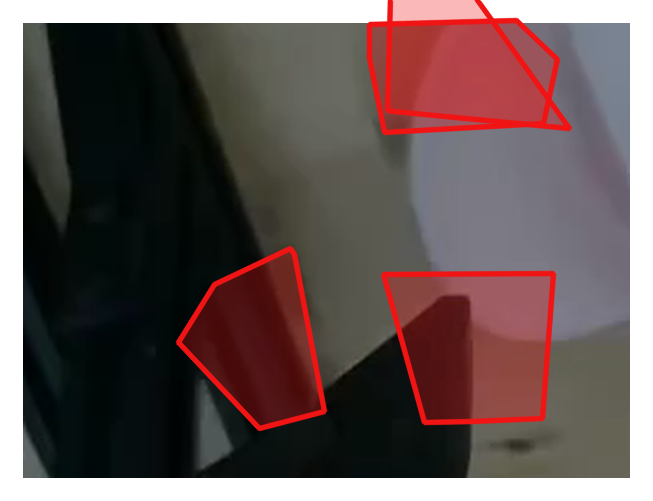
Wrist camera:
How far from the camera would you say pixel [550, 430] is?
Pixel [550, 430] sits about 23.8 centimetres away.

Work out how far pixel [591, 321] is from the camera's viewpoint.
I'd say 20.2 centimetres.

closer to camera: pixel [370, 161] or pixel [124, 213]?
Should be pixel [124, 213].

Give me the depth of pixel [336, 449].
Pixel [336, 449] sits about 6.7 centimetres away.

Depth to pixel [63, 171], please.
About 24.7 centimetres.

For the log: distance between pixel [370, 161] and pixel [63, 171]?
8.8 centimetres

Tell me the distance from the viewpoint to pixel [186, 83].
The depth is 21.9 centimetres.

